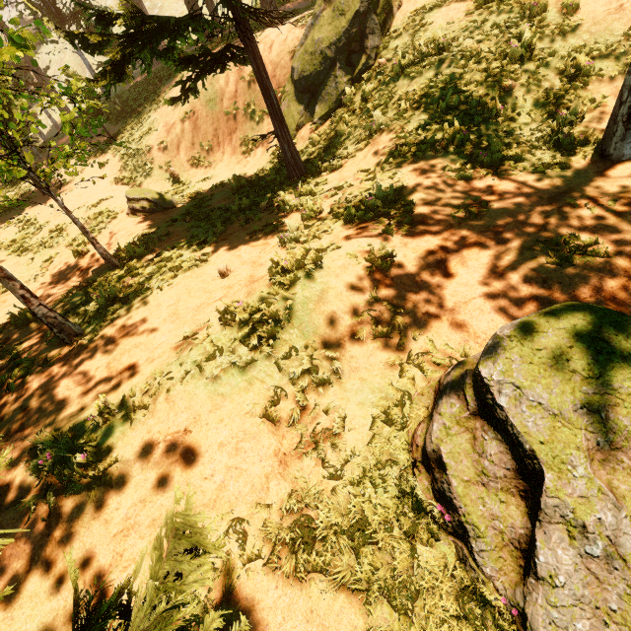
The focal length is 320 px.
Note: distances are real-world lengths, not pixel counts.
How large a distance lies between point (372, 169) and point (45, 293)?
1074 centimetres

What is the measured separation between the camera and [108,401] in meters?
5.23

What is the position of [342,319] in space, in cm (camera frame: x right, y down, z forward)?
(42, 7, 486)

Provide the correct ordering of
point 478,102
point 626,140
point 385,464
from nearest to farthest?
1. point 385,464
2. point 626,140
3. point 478,102

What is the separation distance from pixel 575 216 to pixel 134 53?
31.5 ft

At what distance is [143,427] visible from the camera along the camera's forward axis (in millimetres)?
4562

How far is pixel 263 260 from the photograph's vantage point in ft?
23.8

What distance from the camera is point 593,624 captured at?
7.28 ft

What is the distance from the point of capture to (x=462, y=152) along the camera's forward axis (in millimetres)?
7855

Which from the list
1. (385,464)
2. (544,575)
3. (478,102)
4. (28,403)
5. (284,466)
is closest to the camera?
(544,575)

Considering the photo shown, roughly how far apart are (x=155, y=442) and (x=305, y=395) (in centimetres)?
215

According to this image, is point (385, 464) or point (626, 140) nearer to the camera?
point (385, 464)

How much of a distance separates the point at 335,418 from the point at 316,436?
0.34 metres

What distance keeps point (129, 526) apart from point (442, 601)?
3486 mm

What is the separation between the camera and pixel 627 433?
244 cm

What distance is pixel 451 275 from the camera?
5266 mm

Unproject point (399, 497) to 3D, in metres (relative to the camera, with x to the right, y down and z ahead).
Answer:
(0.89, 1.93, 3.34)

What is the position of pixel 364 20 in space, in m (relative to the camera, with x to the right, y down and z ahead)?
(1.71, -10.35, 11.05)

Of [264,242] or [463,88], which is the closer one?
[264,242]

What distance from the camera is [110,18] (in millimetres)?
7625

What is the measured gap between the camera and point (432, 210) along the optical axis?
21.6ft

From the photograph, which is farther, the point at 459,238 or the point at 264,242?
the point at 264,242

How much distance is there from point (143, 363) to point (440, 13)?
46.5 feet
